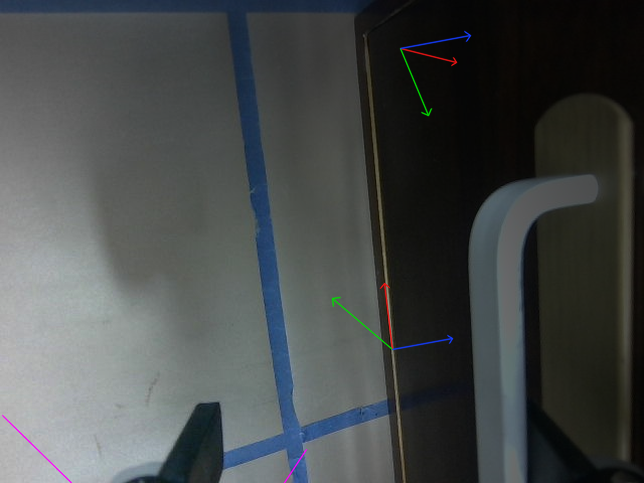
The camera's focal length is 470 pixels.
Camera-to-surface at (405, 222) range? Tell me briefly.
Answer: I'd say 23.5 centimetres.
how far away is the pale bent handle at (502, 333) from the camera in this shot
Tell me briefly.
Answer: The depth is 12.4 centimetres.
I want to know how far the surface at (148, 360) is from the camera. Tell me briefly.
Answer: About 24.1 centimetres.
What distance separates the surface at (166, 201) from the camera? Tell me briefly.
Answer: 23.5 centimetres.
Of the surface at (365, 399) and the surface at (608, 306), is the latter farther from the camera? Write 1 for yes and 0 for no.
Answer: 0
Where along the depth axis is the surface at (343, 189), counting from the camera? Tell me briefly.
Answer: Depth: 26.7 centimetres.
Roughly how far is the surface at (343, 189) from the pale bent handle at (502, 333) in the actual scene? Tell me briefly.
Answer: About 15.7 centimetres.
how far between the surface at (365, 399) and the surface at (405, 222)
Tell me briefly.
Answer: roughly 12.0 centimetres
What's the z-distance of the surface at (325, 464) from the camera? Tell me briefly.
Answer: It's 28.3 centimetres away.
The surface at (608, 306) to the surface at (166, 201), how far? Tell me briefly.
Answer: approx 19.4 centimetres
